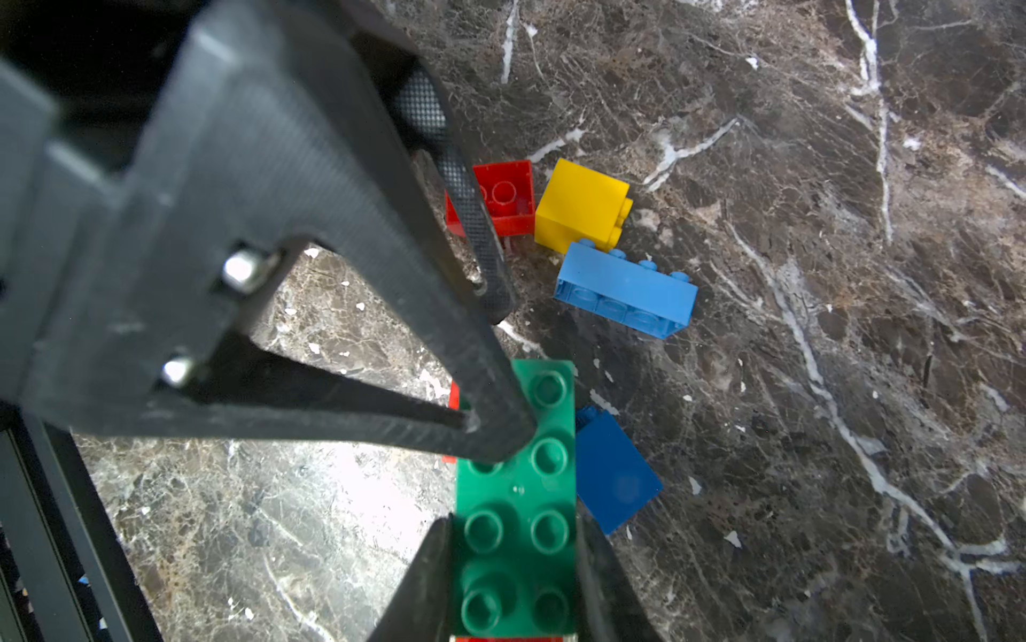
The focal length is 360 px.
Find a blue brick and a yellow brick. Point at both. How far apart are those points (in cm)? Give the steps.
Blue brick: at (618, 288), depth ≈ 17.1 cm
Yellow brick: at (585, 204), depth ≈ 18.0 cm
Difference across the image ≈ 4.2 cm
Depth difference = 18.0 - 17.1 = 0.9 cm
Straight-line distance = √(difference across the image² + depth difference²) = √(4.2² + 0.9²) = 4.3 cm
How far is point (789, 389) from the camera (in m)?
0.189
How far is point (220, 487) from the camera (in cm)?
19.4
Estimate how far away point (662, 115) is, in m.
0.223
